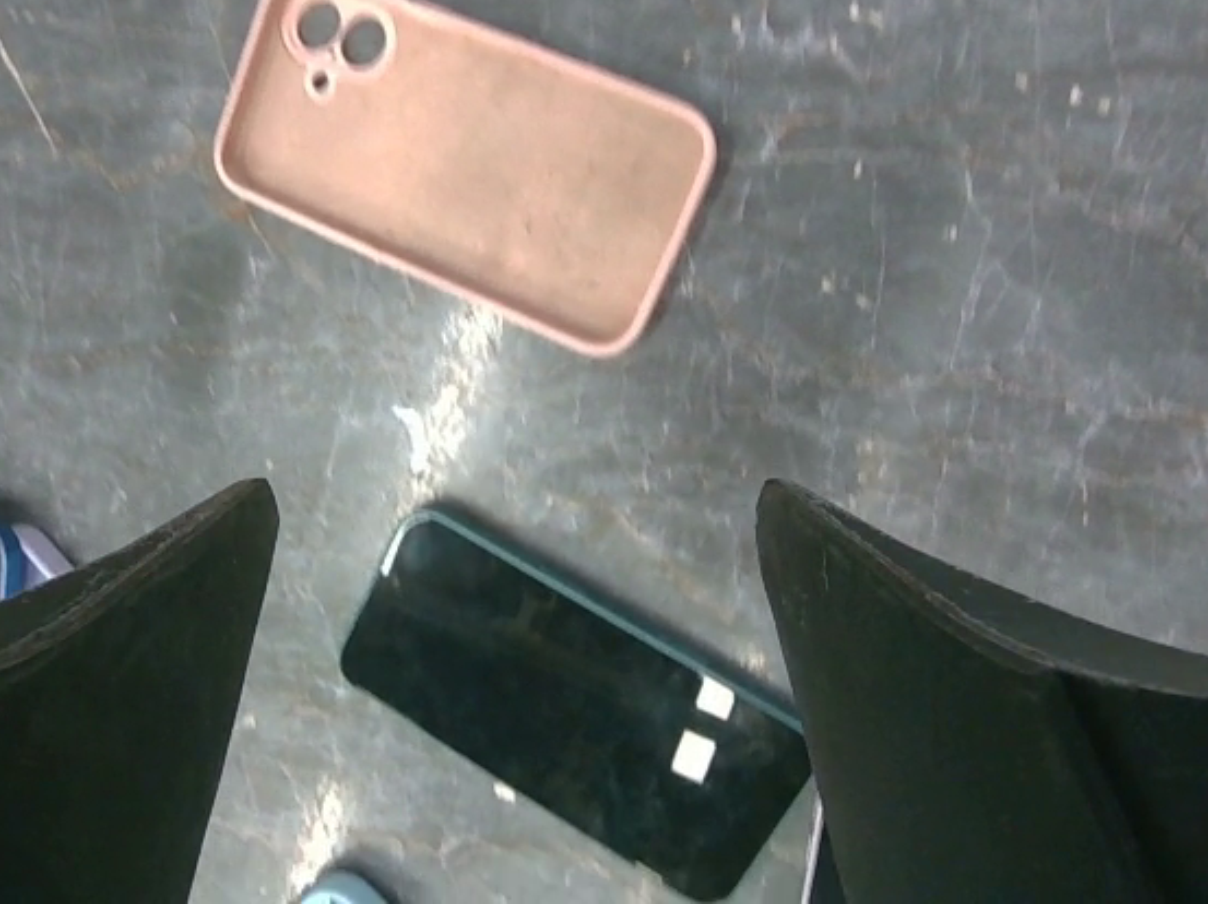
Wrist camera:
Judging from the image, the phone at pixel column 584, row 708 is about 143 millimeters long.
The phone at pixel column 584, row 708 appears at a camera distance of 265 millimeters.
